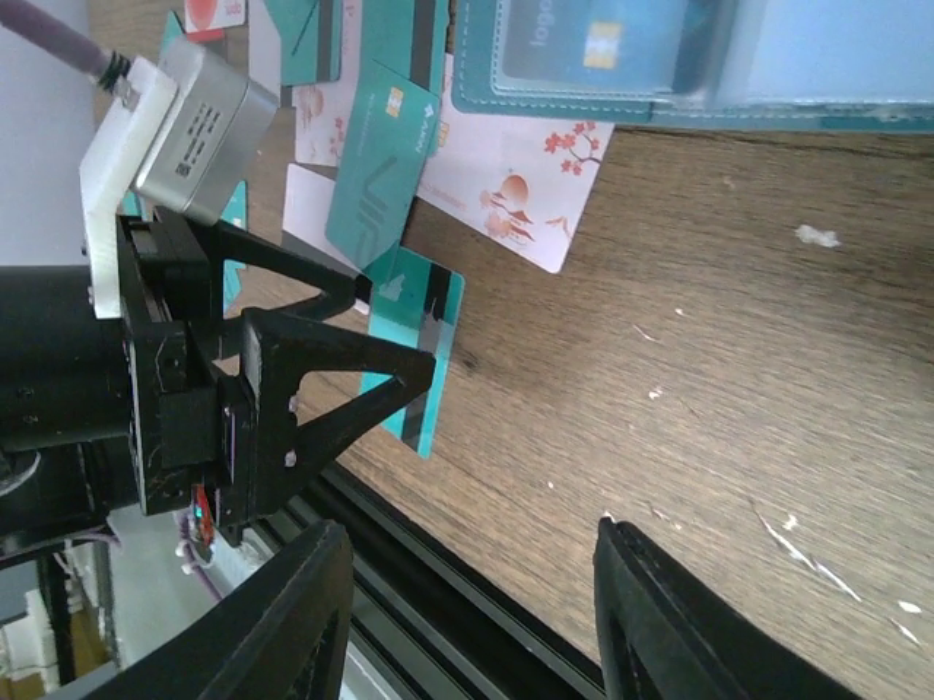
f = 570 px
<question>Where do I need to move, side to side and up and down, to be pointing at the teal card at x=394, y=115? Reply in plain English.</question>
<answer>That's 3.3 cm left and 6.0 cm up.</answer>
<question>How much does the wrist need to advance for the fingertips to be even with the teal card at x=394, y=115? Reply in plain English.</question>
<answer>Looks like 18.1 cm.</answer>
